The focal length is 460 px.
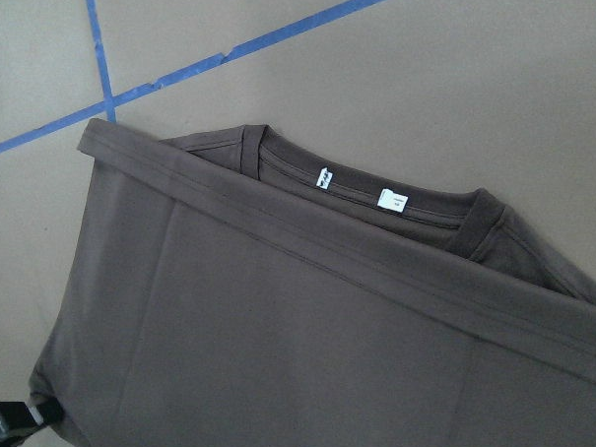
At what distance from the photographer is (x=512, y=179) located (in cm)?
30.0

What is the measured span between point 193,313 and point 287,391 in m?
0.102

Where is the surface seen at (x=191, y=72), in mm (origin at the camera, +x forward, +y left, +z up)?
(389, 91, 129)

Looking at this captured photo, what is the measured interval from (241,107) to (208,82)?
4.0 centimetres

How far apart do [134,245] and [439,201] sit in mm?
267

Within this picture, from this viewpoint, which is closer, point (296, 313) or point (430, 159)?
point (430, 159)

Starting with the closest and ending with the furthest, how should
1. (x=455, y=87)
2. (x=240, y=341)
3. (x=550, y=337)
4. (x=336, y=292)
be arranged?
(x=550, y=337), (x=455, y=87), (x=336, y=292), (x=240, y=341)

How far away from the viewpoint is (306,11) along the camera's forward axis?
13.78 inches

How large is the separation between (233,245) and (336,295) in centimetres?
9.5

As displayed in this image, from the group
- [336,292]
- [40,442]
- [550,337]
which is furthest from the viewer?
[40,442]

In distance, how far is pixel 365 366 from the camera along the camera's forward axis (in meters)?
0.333

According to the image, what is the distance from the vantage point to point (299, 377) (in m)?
0.353

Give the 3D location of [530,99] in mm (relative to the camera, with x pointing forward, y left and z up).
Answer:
(295, -150, 80)

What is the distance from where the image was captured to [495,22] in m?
0.302

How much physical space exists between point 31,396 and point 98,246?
0.178 m

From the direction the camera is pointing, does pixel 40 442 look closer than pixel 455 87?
No

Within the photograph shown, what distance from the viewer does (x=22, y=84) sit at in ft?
1.530

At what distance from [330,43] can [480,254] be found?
18.8 centimetres

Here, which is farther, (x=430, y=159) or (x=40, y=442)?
(x=40, y=442)

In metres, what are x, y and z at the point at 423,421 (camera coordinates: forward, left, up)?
(0.318, -0.087, -0.138)

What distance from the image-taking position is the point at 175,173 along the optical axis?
393 millimetres

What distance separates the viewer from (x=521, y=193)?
29.8 cm

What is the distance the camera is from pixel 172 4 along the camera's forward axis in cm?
39.5
